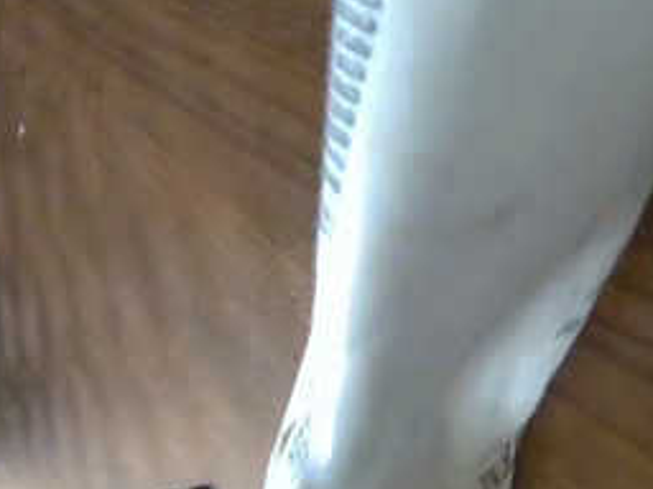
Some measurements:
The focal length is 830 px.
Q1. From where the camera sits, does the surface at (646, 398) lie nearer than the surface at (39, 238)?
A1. Yes

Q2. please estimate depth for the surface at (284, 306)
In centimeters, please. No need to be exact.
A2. 18

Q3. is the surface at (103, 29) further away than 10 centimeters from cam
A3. Yes

